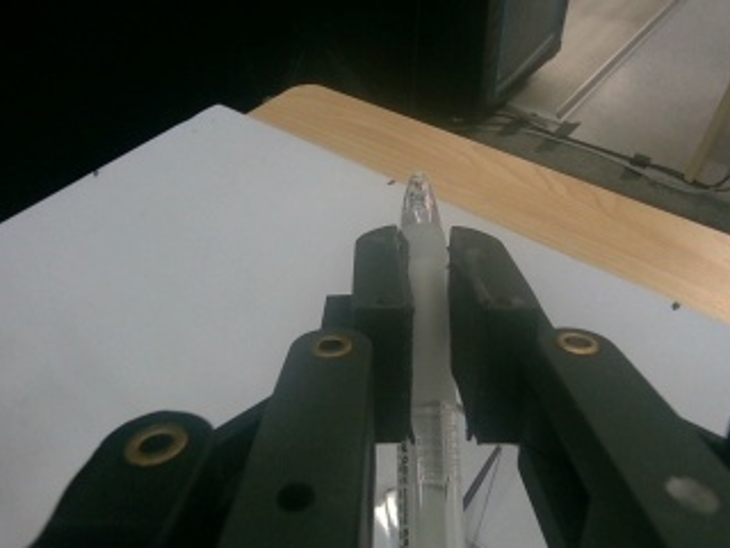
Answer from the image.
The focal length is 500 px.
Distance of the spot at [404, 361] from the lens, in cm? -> 8.0
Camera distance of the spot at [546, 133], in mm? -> 1576
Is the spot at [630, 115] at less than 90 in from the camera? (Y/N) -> Y.
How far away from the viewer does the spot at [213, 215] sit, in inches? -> 14.0
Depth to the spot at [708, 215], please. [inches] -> 50.0
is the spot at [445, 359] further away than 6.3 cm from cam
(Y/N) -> Y.
